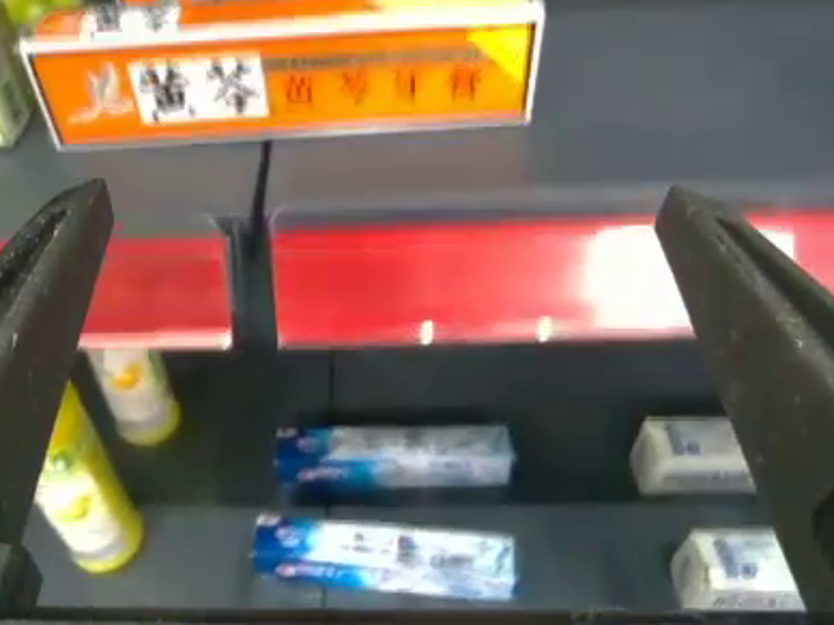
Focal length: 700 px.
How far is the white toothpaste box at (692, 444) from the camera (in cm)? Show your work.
Actual span ≈ 6.3 cm
Endpoints: (692, 417), (692, 492)
Span in pixels = 492 - 417 = 75 px
Distance = focal length * actual span / span in pixels = 700 * 6.3 / 75 = 58.8 cm
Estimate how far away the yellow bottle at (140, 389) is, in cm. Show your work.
Actual span ≈ 5.2 cm
Endpoints: (108, 402), (166, 380)
Span in pixels = sqrt((166 - 108)^2 + (402 - 380)^2) = 62 px
Distance = focal length * actual span / span in pixels = 700 * 5.2 / 62 = 58.7 cm
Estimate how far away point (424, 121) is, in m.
0.267
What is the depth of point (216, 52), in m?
0.252
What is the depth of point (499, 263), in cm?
23.6
